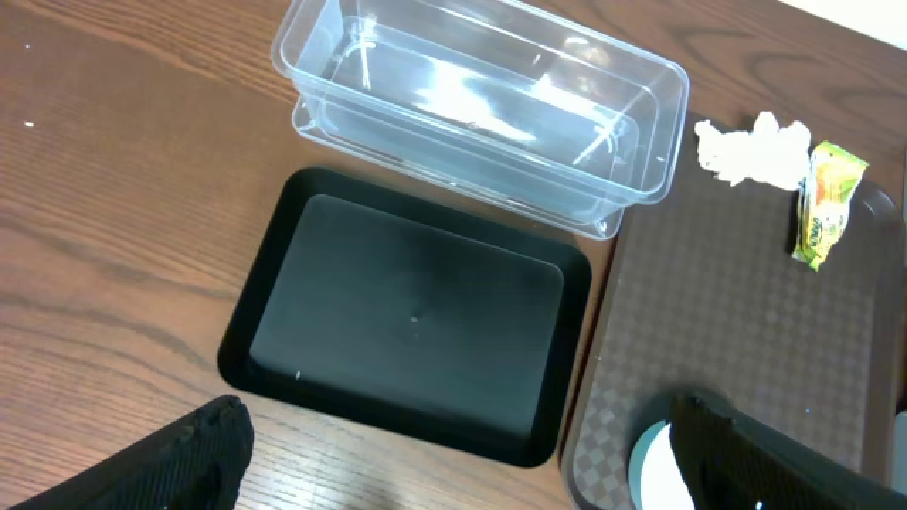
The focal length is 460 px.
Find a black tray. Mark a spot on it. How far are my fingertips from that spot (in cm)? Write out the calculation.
Where the fingertips would meet: pixel (452, 418), depth: about 9.5 cm
Black tray: pixel (407, 320), depth: about 39.9 cm
Forward = object depth - fingertip depth = 39.9 - 9.5 = 30.4 cm
Right of the fingertips: about -4.2 cm
Down from the fingertips: about 2.3 cm
Total distance = sqrt(forward^2 + right^2 + down^2) = sqrt(30.4^2 + (-4.2)^2 + 2.3^2) = 30.8 cm
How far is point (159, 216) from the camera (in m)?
0.40
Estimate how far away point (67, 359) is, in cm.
35.9
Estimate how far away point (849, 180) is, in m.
0.46
